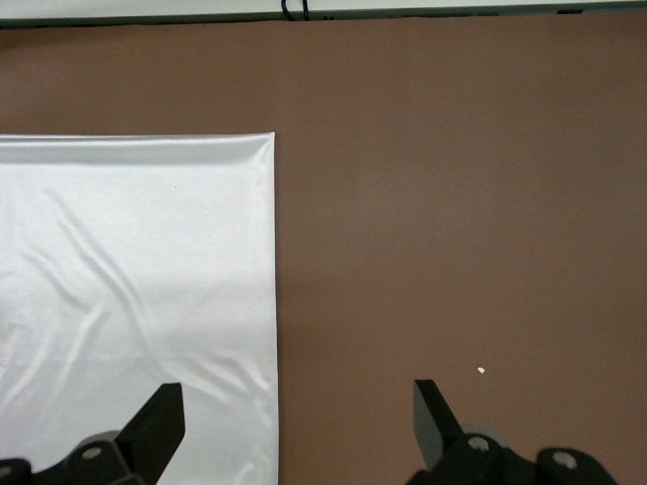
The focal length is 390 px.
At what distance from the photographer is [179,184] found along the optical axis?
57.7cm

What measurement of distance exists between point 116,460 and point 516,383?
0.604 m

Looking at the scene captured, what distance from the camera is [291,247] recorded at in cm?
57.8

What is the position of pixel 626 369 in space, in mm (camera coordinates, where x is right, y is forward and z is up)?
(445, 575, -186)

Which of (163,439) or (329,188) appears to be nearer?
(163,439)

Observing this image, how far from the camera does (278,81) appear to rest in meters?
0.574

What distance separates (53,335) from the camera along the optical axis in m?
0.582

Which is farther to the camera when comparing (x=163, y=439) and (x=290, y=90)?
(x=290, y=90)

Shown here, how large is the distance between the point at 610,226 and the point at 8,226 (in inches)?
35.15

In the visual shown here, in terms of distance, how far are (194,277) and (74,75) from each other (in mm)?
352

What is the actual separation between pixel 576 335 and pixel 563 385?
0.251 feet

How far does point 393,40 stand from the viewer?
57.1 cm

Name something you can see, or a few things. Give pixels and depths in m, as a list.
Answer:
- cloth (132,253): 0.579 m

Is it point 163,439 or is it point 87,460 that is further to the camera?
point 163,439

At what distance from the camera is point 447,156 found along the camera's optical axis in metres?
0.573

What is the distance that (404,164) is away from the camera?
574 millimetres

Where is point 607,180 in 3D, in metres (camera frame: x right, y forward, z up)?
(0.414, 0.570, 0.094)

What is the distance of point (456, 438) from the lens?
112 mm
